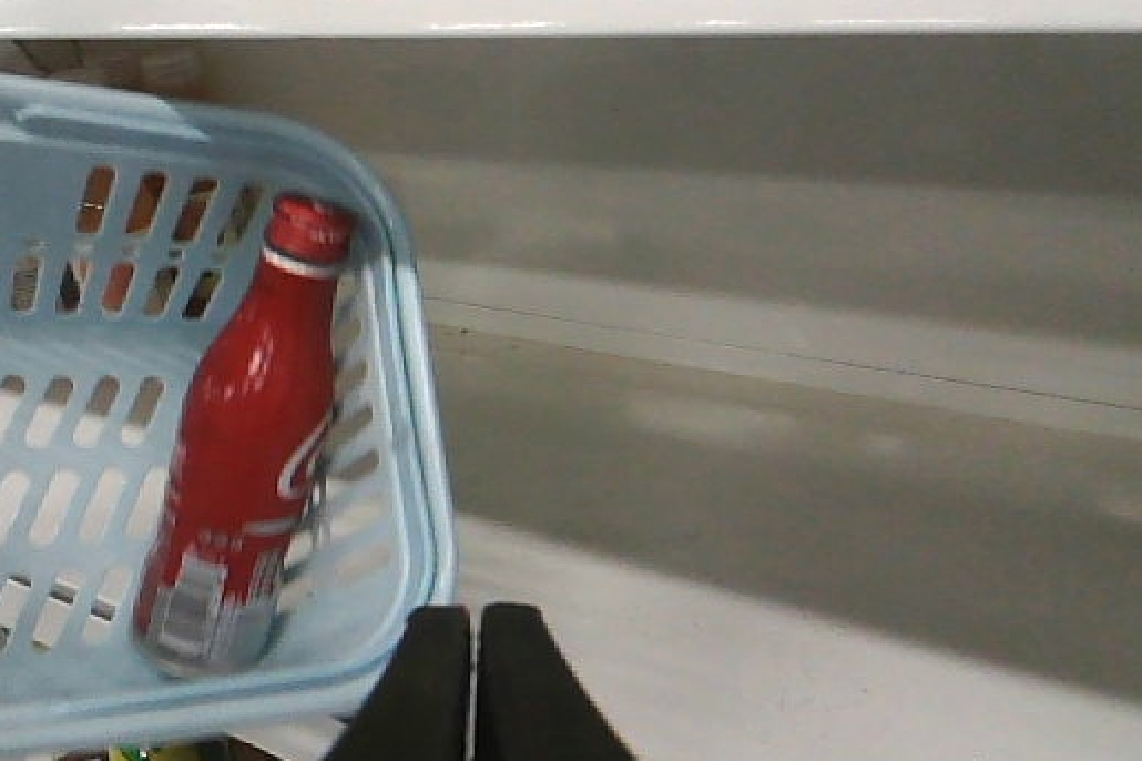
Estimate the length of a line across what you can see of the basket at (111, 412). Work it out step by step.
Real span: about 18.9 cm
Edge pixels: (111, 92), (111, 746)
Span in the image = 746 - 92 = 654 px
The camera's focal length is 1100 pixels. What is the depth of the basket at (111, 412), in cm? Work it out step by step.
Depth = focal length * real span / span in the image = 1100 * 18.9 / 654 = 31.8 cm
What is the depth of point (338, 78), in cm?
77.4
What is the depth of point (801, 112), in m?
0.59
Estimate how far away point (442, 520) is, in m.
0.29
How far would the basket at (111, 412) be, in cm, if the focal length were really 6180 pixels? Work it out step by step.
Depth = focal length * real span / span in the image = 6180 * 18.9 / 654 = 178.6 cm
